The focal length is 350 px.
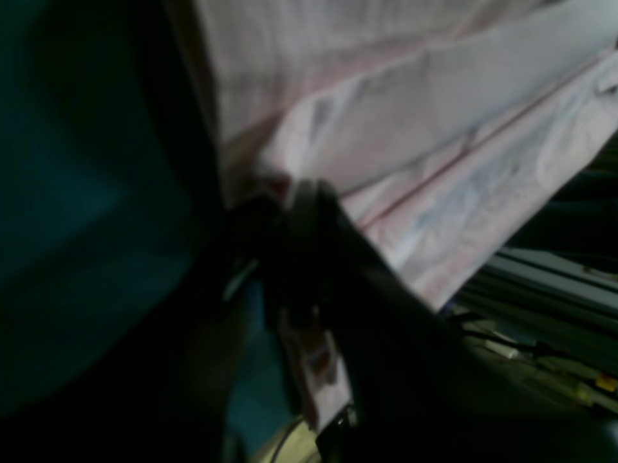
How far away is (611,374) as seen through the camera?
33.0 centimetres

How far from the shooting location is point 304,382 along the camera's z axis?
158mm

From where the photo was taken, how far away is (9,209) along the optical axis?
3.06 inches

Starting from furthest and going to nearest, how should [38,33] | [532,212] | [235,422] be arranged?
1. [532,212]
2. [235,422]
3. [38,33]

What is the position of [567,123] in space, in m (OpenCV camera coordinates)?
(0.221, -0.093, 0.304)

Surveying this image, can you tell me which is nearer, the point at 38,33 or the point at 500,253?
the point at 38,33

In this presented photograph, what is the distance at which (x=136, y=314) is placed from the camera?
106 mm

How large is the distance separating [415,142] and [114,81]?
4.69 inches

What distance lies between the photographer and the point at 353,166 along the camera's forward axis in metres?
0.14

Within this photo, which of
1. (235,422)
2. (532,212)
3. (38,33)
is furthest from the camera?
(532,212)

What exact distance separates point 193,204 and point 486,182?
19.0 centimetres

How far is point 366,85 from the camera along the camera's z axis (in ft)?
0.43

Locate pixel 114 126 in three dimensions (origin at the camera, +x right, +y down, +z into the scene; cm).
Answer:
(-4.9, -2.6, 8.6)

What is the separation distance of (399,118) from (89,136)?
0.376 ft

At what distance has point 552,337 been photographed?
1.165ft

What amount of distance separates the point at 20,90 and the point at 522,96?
0.809 ft

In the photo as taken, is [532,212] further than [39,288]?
Yes

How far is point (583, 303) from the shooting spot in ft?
1.08

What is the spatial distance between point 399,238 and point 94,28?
0.439ft

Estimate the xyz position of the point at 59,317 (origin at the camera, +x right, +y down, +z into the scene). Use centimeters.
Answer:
(-6.8, 2.3, 9.2)

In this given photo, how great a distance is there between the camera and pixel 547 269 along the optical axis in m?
0.37

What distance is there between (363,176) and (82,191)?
96 mm

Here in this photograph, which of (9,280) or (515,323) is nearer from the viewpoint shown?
(9,280)
